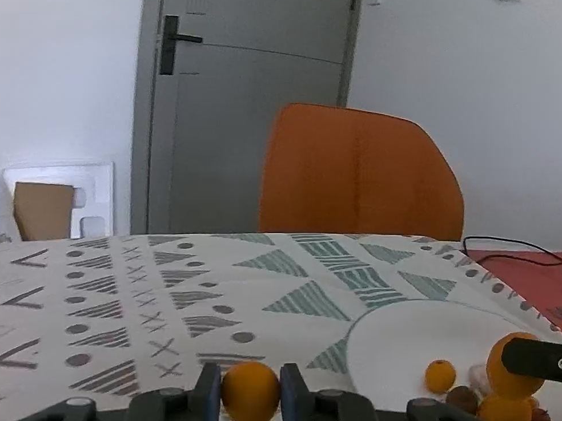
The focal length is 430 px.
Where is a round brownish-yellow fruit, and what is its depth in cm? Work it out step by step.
Position in the image: (249, 385)
Endpoints: (231, 418), (270, 368)
Size in pixels = √((270 - 231)² + (418 - 368)²) = 63 px
Actual size ≈ 2.0 cm
Depth = focal length · actual size / size in pixels = 430 · 2.0 / 63 = 13.7 cm
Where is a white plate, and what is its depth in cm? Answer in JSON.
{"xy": [392, 346], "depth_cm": 31.2}
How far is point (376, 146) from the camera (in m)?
0.843
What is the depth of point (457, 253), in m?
0.541
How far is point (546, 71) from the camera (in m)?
0.786
